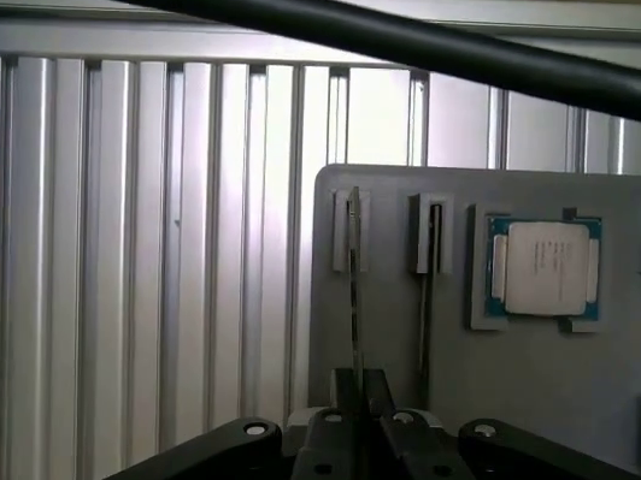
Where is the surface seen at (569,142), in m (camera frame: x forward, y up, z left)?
(0.236, 0.049, -0.124)

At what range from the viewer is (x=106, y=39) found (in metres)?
0.233

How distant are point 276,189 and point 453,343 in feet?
0.371

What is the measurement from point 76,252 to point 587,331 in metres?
0.245

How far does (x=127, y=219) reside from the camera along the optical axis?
9.13 inches

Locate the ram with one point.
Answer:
(353, 282)

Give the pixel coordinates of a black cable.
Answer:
(418, 39)

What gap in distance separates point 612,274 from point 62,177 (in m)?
0.272

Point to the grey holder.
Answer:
(513, 363)

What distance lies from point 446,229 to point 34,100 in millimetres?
206

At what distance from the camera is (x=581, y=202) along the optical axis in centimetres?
22.7

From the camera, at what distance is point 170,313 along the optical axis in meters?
0.232

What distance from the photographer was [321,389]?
22.5 centimetres

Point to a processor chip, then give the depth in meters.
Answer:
[542,268], 0.212 meters

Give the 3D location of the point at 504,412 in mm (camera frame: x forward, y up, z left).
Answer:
(225, -83, -88)

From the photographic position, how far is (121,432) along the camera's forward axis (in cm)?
22.9

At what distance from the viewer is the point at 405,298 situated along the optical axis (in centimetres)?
22.5

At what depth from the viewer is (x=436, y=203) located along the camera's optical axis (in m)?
0.204
